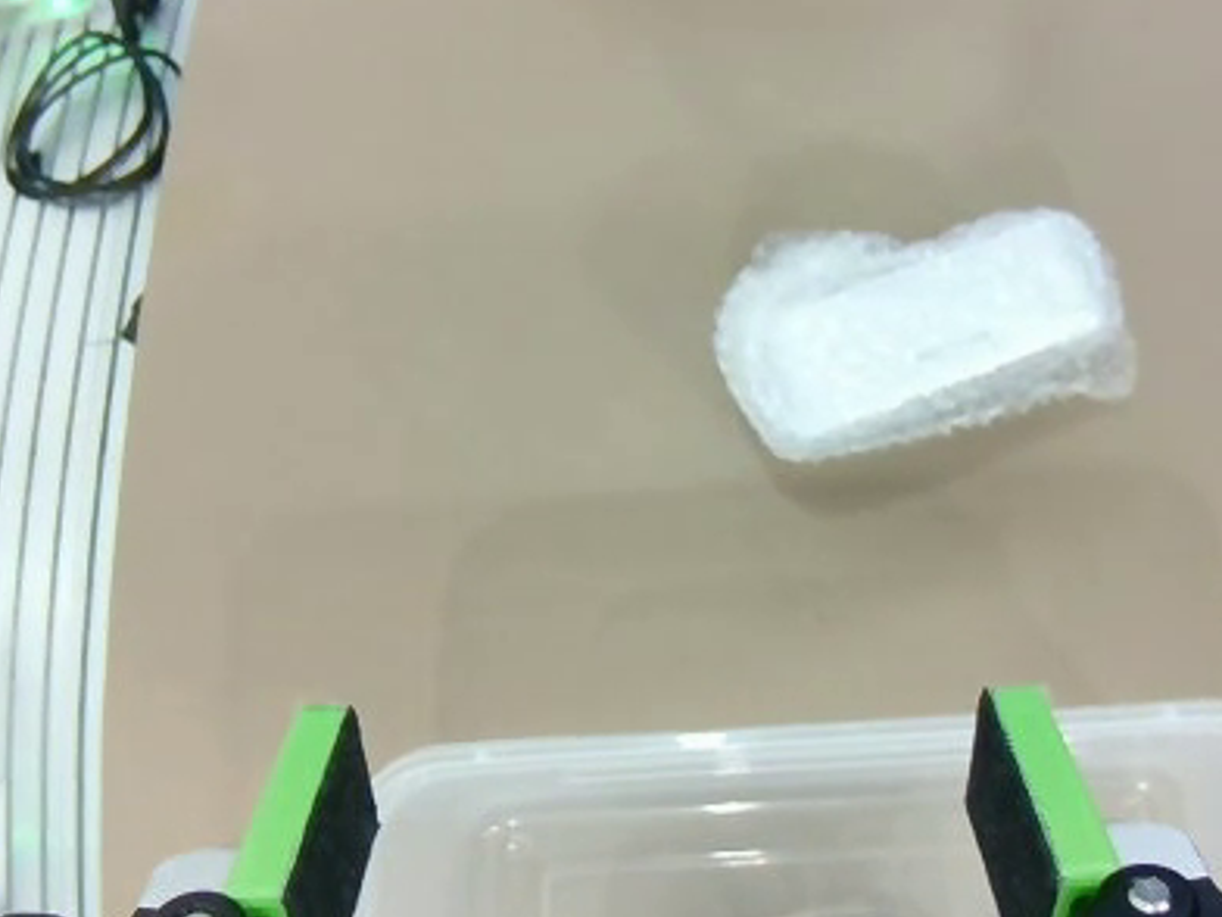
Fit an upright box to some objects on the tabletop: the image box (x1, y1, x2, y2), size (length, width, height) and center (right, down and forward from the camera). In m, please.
- bubble wrapped package: [717, 209, 1135, 462]; [0.175, 0.087, 0.085]; [0.132, -0.040, 0.440] m

